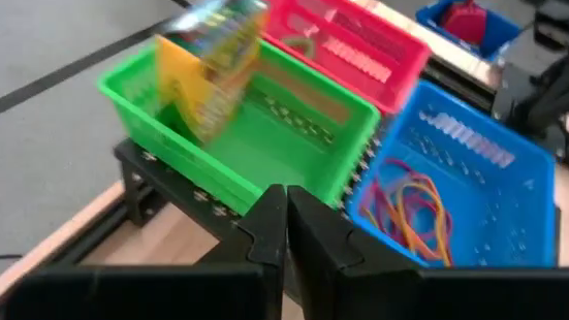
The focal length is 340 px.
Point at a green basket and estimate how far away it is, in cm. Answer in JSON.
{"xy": [291, 139], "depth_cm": 27.2}
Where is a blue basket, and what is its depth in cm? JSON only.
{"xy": [488, 168], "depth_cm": 27.0}
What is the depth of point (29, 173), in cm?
118.5
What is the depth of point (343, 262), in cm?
6.0
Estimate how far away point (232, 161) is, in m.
0.248
